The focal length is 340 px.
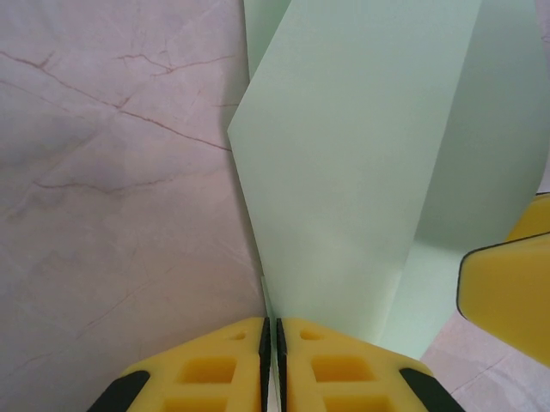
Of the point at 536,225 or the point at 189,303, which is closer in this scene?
the point at 189,303

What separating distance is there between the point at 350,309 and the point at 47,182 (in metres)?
0.087

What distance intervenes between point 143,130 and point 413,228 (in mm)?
89

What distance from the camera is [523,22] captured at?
0.504 ft

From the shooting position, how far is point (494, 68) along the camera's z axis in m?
0.141

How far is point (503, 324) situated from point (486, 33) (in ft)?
0.409

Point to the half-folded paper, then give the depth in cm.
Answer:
(361, 171), 10.0 cm

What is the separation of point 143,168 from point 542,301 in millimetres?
85

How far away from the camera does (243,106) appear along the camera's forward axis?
0.085 m

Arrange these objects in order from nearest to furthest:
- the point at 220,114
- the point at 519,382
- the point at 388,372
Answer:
the point at 388,372 < the point at 220,114 < the point at 519,382

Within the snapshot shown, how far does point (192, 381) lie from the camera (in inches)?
2.70

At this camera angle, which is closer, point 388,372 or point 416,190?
point 388,372

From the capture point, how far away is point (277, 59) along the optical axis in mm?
87

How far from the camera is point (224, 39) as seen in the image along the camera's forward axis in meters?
0.081

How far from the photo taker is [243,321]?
0.277 ft

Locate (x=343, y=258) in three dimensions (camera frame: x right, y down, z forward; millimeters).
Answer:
(22, 16, 102)

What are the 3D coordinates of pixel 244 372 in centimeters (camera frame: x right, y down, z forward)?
(-0.5, 3.1, 6.2)

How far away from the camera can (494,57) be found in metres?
0.141
